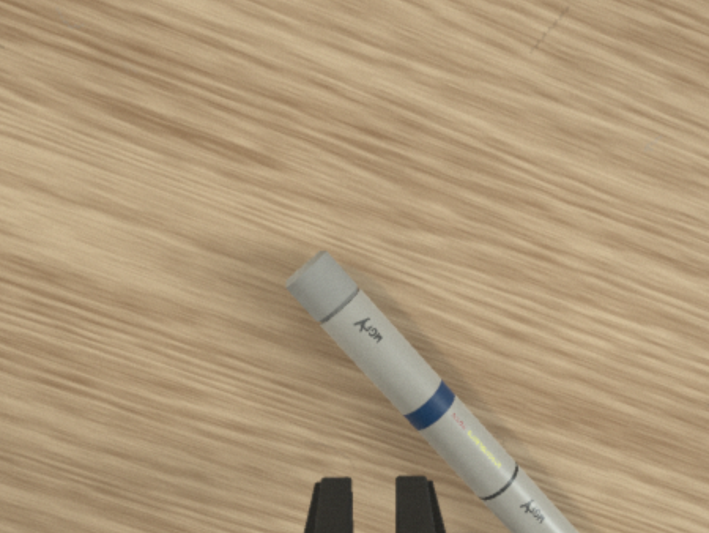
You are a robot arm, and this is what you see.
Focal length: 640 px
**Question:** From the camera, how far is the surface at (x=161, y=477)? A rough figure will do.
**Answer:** ~16 cm

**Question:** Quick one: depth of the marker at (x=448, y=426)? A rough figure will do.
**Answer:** ~14 cm

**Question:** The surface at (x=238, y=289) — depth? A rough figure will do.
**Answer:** ~15 cm

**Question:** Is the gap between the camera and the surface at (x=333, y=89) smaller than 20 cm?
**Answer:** Yes

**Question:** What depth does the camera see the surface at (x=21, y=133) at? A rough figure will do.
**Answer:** ~15 cm

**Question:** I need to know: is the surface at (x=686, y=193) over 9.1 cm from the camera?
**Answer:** Yes

